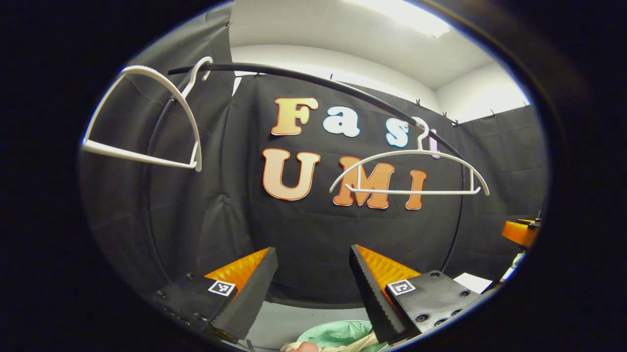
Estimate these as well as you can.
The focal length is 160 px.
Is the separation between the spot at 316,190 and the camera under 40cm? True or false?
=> false
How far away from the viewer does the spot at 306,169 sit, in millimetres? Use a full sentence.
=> The z-distance from the camera to the spot at 306,169 is 890mm.
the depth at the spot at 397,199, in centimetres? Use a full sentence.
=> The depth of the spot at 397,199 is 84.1cm.
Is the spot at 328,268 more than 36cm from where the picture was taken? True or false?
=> true
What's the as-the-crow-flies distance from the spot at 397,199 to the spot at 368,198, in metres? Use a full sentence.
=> Measured in 3D, the distance from the spot at 397,199 to the spot at 368,198 is 0.186m.
